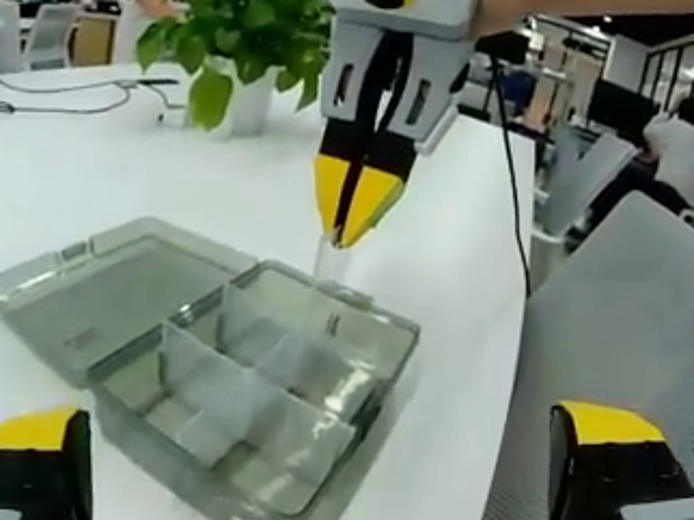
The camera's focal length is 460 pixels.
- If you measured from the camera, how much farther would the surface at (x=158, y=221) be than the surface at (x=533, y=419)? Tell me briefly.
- 60 millimetres more distance.
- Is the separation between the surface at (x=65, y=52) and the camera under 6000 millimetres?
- yes
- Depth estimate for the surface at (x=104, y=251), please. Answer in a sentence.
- I'd say 299 millimetres.
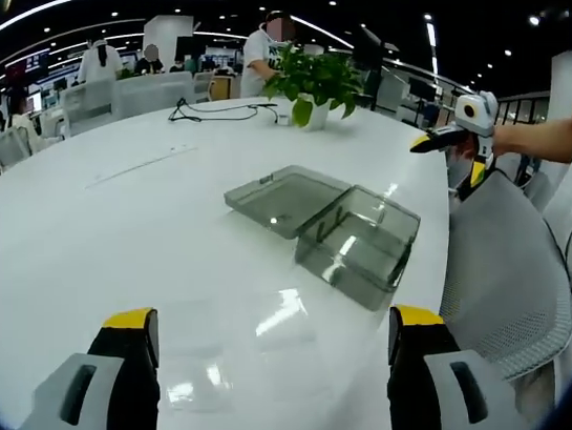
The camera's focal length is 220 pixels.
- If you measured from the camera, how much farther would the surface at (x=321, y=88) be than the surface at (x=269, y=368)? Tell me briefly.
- 472 millimetres more distance.
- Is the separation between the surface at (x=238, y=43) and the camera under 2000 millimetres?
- no
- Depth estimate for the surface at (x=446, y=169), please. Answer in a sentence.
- I'd say 699 millimetres.
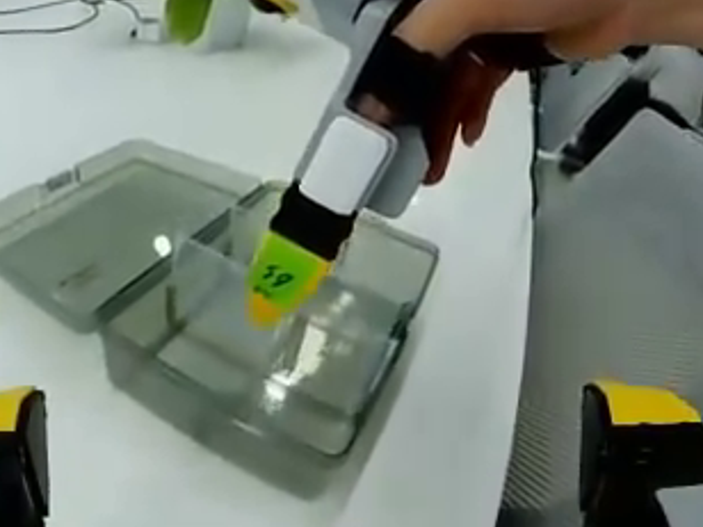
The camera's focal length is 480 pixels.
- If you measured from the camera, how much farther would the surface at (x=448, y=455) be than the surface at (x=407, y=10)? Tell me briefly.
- 84 millimetres more distance.
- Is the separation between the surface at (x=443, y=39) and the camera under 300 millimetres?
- yes
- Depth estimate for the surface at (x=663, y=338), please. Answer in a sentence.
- I'd say 235 millimetres.
